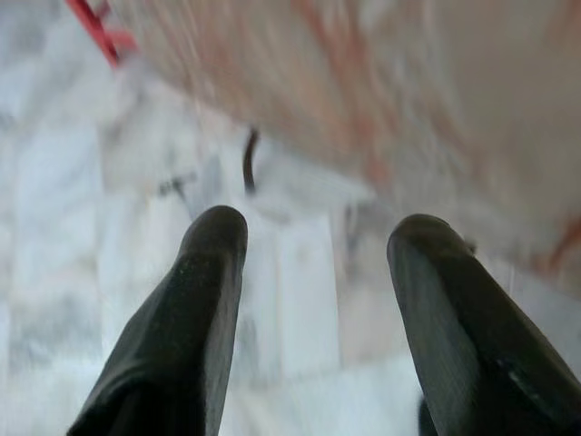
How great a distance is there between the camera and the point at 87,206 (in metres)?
0.97

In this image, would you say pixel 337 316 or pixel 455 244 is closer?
pixel 455 244

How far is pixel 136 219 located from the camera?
921 millimetres

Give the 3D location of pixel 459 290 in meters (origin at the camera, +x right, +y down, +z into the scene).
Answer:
(0.031, 0.013, 0.067)

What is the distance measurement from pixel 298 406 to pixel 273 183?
1.554 feet

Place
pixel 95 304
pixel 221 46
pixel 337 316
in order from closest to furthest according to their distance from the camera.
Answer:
1. pixel 221 46
2. pixel 337 316
3. pixel 95 304

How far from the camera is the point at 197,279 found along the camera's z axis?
0.07 metres

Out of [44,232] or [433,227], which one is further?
[44,232]

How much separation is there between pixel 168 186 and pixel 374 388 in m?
0.66

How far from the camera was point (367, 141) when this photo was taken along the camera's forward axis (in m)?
0.43

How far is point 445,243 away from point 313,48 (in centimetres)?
31.3

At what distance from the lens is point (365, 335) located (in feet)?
2.31

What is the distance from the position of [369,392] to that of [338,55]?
0.58m

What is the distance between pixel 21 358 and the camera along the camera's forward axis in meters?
0.86

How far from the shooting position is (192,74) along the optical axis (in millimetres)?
618

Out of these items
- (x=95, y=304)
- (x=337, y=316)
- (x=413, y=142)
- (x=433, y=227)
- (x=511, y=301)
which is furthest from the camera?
(x=95, y=304)

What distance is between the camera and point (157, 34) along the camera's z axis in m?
0.57

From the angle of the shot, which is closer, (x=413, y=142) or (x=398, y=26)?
(x=398, y=26)

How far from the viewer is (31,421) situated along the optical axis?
80.2cm

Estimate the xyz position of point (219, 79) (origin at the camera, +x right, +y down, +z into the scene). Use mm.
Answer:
(-111, -211, 560)

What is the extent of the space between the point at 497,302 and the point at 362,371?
2.242 ft

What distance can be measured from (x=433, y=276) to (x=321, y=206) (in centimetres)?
74.9

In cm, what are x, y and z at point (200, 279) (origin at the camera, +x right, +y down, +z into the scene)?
(-1.7, 1.1, 6.7)
